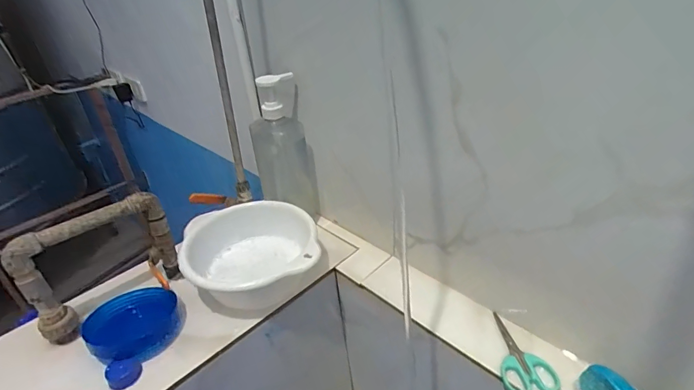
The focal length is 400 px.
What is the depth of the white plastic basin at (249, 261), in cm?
63.3
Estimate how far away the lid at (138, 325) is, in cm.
57.0
